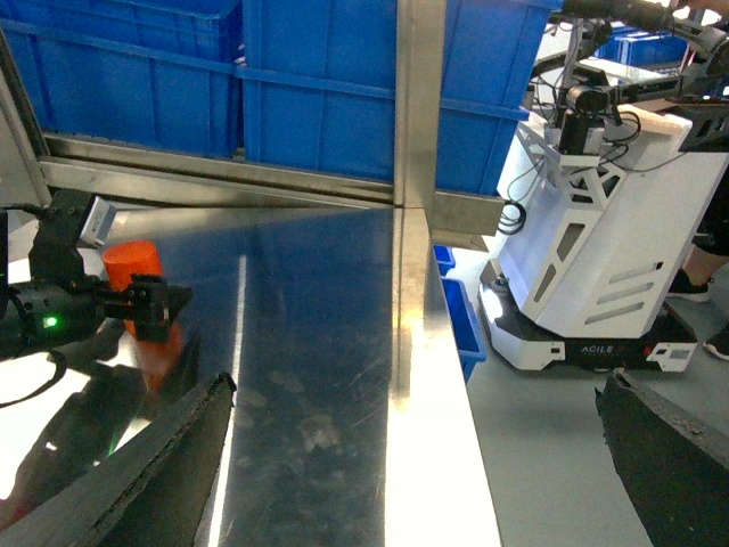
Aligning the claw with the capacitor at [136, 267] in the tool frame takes 9 in left and 5 in down.
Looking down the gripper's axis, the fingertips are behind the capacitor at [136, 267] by 12 in.
